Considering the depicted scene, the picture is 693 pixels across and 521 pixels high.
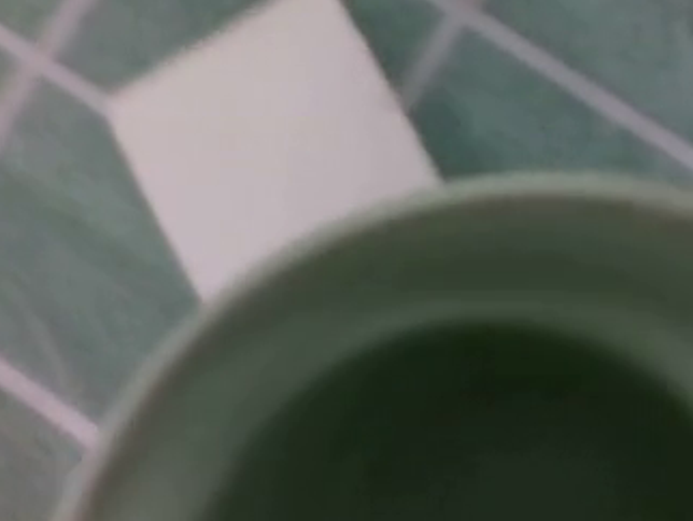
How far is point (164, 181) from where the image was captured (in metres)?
0.178

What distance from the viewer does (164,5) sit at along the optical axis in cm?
20.6

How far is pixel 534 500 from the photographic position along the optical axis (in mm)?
160

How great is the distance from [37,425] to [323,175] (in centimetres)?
6.4

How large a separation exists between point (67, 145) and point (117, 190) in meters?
0.011

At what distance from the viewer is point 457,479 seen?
0.160m

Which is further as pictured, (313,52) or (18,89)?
(18,89)

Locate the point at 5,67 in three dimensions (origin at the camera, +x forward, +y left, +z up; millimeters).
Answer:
(206, 54, 31)

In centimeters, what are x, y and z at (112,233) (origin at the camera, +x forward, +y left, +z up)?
(20.3, 3.7, 0.4)

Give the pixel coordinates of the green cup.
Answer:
[313,274]

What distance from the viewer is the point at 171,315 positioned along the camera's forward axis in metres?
0.201

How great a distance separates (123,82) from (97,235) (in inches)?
0.97

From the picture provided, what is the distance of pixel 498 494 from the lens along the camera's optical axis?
0.160 m

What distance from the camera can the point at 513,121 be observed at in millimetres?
200

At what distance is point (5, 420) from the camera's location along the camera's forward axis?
0.201 metres

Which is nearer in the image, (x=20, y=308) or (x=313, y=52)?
(x=313, y=52)

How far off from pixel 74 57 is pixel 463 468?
9.4cm
